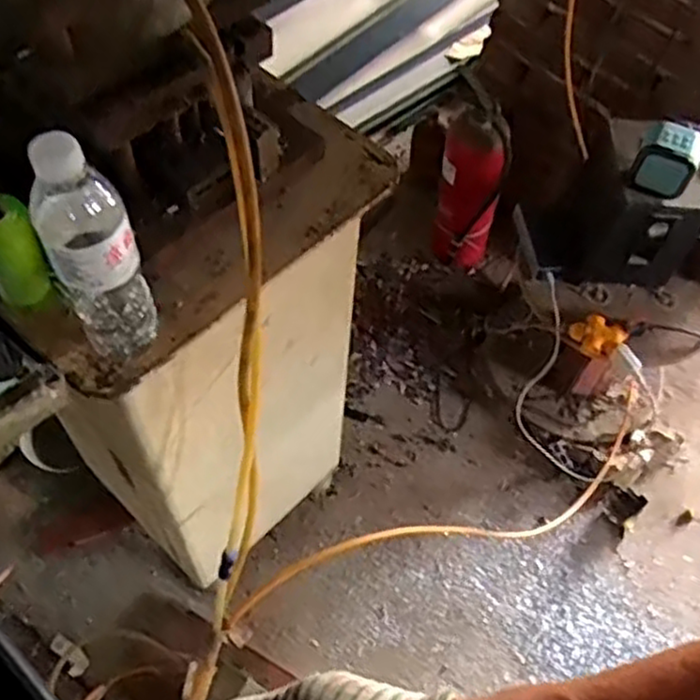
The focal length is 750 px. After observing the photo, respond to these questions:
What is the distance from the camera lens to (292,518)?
1442 mm

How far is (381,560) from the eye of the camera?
140.9 cm

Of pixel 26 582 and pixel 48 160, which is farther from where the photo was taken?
pixel 26 582

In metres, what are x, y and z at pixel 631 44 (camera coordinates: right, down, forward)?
(0.512, -0.554, 1.353)

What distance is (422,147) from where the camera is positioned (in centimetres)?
182.8

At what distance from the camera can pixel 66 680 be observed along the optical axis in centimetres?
126.1

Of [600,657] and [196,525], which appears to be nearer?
[196,525]

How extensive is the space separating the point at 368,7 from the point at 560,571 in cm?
195.3

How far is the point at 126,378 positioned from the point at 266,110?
0.293 m

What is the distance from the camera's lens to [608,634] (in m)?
1.371

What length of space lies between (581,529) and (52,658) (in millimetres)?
994

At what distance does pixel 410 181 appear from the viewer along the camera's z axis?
1.841 m

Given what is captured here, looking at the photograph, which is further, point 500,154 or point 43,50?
point 500,154

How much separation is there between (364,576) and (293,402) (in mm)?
412

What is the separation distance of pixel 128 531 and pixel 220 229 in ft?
2.843

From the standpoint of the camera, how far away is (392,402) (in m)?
1.597

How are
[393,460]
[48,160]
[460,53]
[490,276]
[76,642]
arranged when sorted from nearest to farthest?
[48,160] → [76,642] → [393,460] → [490,276] → [460,53]

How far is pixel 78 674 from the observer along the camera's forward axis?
4.181ft

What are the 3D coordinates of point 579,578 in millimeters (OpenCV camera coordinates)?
(436, 434, 1416)

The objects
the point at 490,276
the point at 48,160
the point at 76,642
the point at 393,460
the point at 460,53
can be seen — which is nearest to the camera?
the point at 48,160

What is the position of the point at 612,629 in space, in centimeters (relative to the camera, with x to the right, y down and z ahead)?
(48.5, 51.6, 137.8)

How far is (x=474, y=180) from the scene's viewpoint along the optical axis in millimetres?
1598

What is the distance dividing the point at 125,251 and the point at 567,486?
46.79 inches
